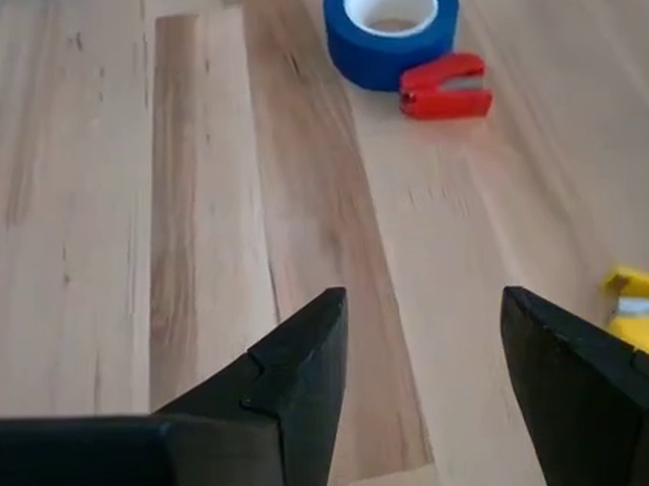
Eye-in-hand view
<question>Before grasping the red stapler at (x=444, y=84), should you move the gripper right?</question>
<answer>yep</answer>
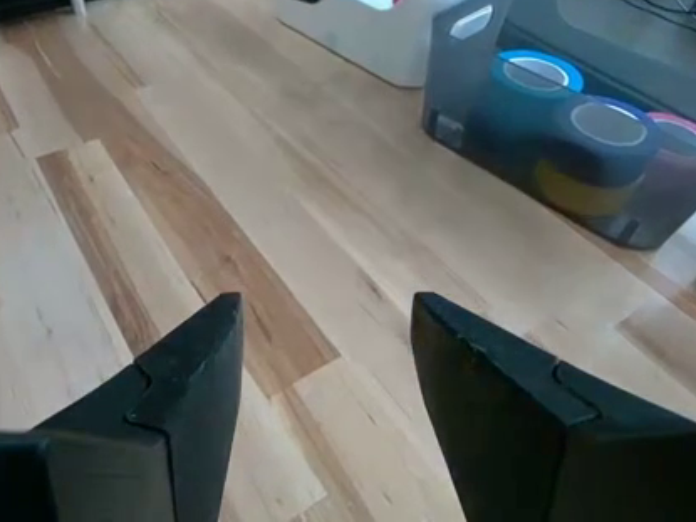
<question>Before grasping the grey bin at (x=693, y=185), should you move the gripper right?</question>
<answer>yep</answer>
